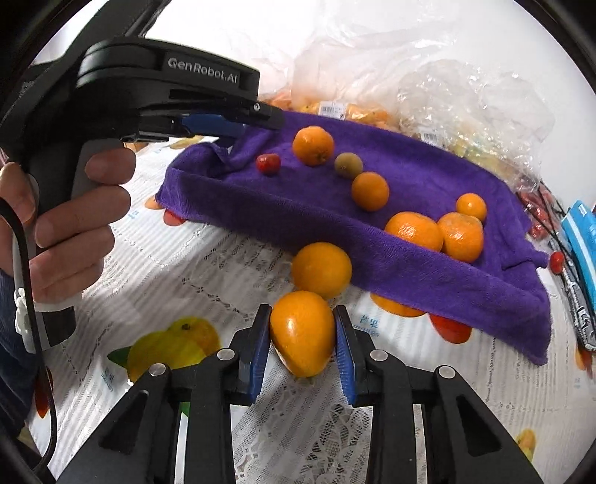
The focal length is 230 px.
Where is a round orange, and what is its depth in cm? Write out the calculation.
Position in the image: (321, 270)
Edge pixels: (293, 259), (350, 280)
Size in pixels = sqrt((350 - 293)^2 + (280 - 259)^2) = 61 px
Physical size ≈ 3.4 cm
Distance = focal length * physical size / size in pixels = 230 * 3.4 / 61 = 12.8 cm
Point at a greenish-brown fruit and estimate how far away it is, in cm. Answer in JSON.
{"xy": [348, 166], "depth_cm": 20.7}
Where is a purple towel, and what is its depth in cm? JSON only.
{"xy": [428, 179], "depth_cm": 23.5}
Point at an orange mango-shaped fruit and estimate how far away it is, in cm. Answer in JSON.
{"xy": [303, 333], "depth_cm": 9.5}
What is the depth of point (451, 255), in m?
0.14
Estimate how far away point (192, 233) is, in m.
0.17
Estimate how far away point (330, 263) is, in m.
0.12
